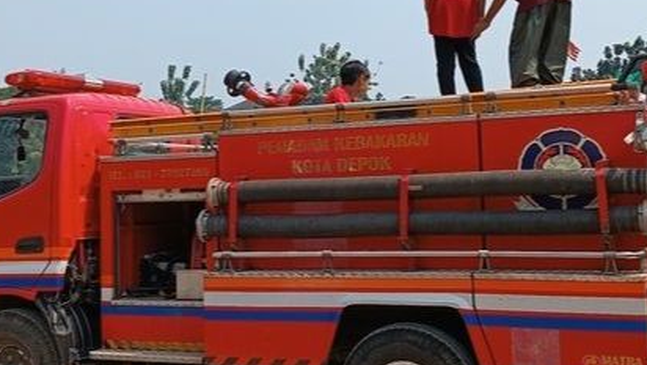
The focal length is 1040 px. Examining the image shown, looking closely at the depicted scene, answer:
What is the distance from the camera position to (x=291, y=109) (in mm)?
6513

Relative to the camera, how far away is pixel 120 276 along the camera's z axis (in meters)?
7.19

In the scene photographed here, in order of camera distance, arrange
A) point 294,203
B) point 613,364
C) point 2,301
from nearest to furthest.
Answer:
point 613,364, point 294,203, point 2,301

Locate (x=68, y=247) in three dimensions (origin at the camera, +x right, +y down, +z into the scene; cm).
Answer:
(-179, 46, 722)

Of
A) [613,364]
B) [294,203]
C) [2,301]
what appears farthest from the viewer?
[2,301]

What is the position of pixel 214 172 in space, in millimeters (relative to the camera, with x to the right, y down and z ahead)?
(-710, -66, 6743)

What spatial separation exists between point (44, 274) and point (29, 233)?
0.32 meters

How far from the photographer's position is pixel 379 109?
6.24 meters

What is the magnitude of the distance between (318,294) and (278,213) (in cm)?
60

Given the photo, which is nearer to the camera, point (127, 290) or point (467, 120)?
point (467, 120)

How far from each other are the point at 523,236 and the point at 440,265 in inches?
20.7

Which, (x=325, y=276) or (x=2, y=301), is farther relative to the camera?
(x=2, y=301)

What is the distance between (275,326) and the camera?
20.7ft

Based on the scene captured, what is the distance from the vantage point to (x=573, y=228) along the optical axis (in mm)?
5516

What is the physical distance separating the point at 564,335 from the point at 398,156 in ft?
4.59

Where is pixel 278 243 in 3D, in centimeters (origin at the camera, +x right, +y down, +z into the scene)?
(-28, 37, 643)

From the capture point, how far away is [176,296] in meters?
7.03

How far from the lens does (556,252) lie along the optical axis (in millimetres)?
5622

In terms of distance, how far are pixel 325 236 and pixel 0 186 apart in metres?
2.69

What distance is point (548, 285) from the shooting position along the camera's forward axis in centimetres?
557

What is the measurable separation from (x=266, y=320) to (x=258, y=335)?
0.11m

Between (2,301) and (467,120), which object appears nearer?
(467,120)

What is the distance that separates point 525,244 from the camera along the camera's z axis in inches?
226
